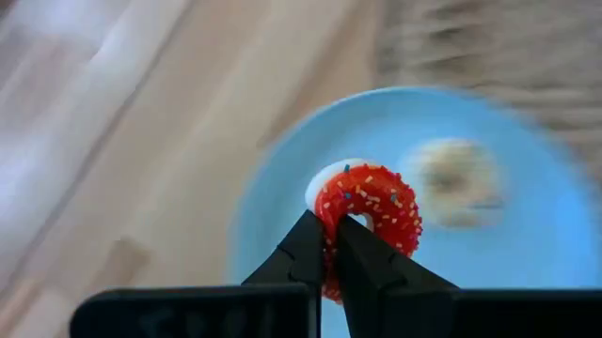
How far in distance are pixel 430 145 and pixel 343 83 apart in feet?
0.225

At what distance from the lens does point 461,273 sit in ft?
0.573

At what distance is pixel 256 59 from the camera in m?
0.203

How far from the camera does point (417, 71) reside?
192 millimetres

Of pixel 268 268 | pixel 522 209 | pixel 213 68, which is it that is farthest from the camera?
pixel 213 68

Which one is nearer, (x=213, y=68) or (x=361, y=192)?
(x=361, y=192)

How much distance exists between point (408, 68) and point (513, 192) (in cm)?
9.6

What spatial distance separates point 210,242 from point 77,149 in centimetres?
11.4

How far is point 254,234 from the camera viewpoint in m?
0.176

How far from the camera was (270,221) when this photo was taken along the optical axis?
17.6cm

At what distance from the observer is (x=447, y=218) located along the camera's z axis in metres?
0.163

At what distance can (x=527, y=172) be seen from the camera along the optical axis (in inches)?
6.67

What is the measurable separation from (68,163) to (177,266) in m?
0.105

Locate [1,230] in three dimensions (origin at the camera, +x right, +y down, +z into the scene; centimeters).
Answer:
(-20.7, 4.0, 20.7)

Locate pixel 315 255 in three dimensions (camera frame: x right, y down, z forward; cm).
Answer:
(0.3, 2.0, 7.2)

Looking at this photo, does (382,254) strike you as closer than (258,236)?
Yes

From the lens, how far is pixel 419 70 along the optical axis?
7.54 inches
